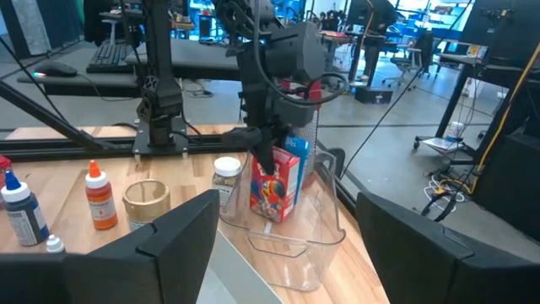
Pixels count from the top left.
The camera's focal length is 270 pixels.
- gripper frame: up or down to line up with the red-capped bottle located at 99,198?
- In the end effector's frame, the vertical direction toward the red-capped bottle located at 99,198 is down.
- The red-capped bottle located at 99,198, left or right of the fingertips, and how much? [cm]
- Should be 26.7 cm to the left.
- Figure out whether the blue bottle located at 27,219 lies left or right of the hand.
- Left, judging by the image.
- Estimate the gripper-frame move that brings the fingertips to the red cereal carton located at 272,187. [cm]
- The gripper should go 0.3 cm to the left, 16.6 cm down and 33.1 cm forward.
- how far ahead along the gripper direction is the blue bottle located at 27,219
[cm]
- About 22.6 cm along the axis.
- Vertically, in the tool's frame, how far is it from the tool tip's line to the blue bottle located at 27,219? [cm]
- 16.4 cm down in the tool frame.
